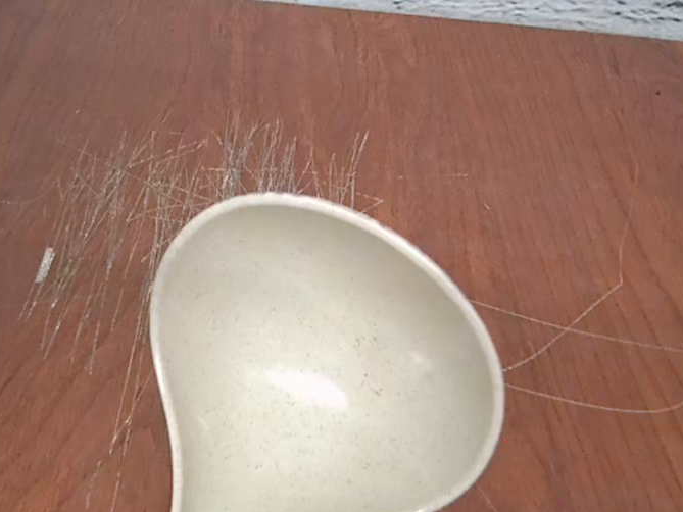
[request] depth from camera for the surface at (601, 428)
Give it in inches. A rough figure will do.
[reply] 9 in
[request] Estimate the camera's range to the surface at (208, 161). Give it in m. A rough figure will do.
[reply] 0.28 m
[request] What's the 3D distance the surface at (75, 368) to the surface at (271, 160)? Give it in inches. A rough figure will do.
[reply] 5 in
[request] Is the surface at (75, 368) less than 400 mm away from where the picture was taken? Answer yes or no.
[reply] yes
